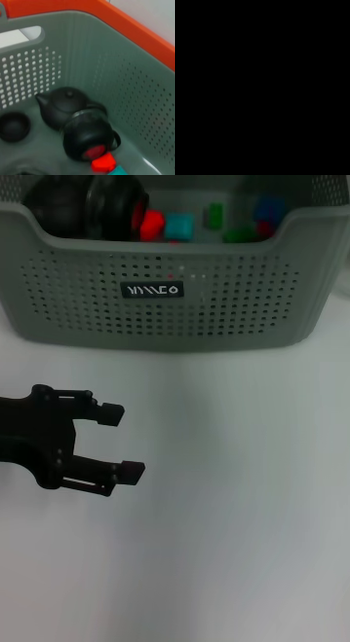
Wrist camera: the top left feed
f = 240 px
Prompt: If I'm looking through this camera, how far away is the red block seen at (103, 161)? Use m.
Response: The red block seen at (103, 161) lies at roughly 0.360m from the camera.

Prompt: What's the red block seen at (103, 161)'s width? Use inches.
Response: Width-wise, the red block seen at (103, 161) comes in at 1.4in.

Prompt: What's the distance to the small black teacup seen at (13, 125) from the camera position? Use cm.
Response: In camera coordinates, the small black teacup seen at (13, 125) has a depth of 36.1cm.

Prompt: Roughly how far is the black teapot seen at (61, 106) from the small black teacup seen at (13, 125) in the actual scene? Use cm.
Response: The black teapot seen at (61, 106) and the small black teacup seen at (13, 125) sit about 7.9cm from each other.

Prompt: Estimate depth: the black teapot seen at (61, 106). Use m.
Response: The black teapot seen at (61, 106) lies at roughly 0.361m from the camera.

